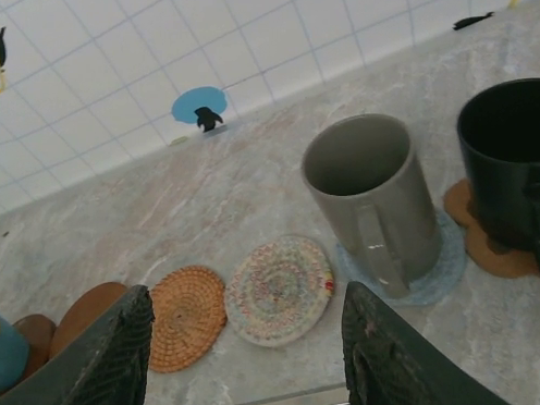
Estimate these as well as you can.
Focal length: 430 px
The multicoloured coaster at pixel (280, 290), when compared with the grey cup in the photo, sits on the left.
Vertical direction of the grey cup from the multicoloured coaster at pixel (280, 290) in the frame: up
To come in line with the gripper, the pale blue coaster at pixel (439, 266) has to travel across the image to the left.
In this shot, the vertical image direction of the grey cup with respect to the pale blue coaster at pixel (439, 266) is up.
